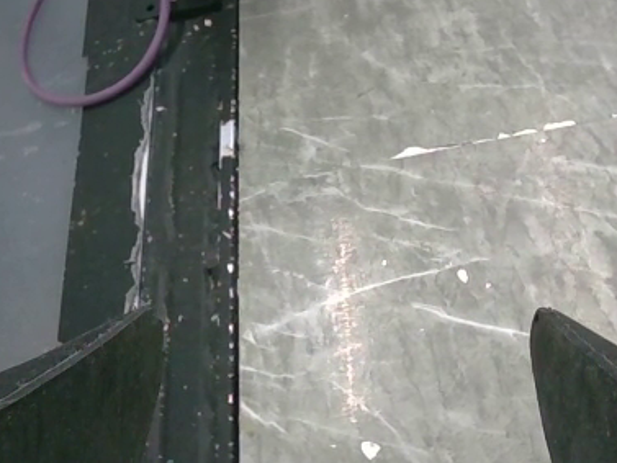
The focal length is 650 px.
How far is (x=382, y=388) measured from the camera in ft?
1.120

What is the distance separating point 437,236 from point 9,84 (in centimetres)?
36.7

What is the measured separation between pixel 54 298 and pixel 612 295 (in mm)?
338

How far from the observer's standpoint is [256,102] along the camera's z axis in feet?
1.475

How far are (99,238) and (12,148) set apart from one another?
121 millimetres

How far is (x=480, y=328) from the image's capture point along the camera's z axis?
1.109 ft

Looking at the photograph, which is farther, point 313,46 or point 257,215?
point 313,46

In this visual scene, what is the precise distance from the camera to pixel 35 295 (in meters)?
0.433

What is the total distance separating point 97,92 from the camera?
1.611ft

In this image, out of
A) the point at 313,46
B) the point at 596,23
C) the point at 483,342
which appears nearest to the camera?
the point at 483,342

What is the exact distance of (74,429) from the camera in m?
0.110

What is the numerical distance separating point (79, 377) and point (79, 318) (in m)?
0.321

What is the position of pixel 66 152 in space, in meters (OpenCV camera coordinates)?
(-0.172, -0.056, 0.477)

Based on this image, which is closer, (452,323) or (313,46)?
(452,323)

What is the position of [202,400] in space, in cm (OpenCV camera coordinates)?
(-6.0, 9.6, 36.9)

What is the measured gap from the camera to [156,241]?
1.389ft

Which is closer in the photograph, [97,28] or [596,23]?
[596,23]

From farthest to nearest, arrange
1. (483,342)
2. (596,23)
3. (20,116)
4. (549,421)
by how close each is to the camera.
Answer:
(20,116)
(596,23)
(483,342)
(549,421)

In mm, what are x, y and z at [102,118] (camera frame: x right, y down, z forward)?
(-148, -81, 480)

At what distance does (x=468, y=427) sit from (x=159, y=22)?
360 millimetres

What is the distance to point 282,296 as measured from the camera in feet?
1.253

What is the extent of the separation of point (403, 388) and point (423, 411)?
0.016 metres

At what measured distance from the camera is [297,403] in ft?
1.156
